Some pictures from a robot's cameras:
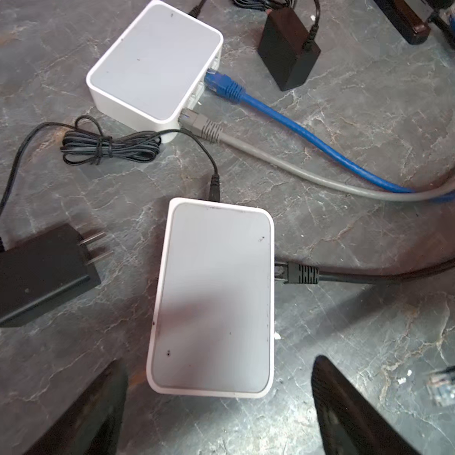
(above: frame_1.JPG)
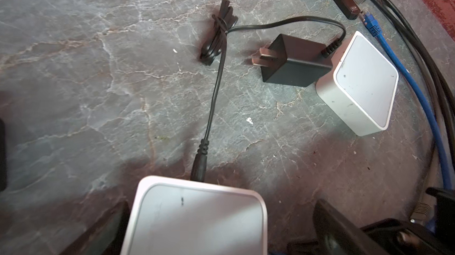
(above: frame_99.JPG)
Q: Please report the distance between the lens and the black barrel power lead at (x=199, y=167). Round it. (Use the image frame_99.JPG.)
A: Roughly 12 cm
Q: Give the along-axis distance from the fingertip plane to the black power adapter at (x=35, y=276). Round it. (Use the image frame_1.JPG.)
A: Roughly 5 cm
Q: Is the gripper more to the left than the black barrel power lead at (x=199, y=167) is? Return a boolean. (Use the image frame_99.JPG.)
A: False
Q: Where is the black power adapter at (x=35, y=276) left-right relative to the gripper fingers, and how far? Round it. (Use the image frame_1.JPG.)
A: 10 cm to the left
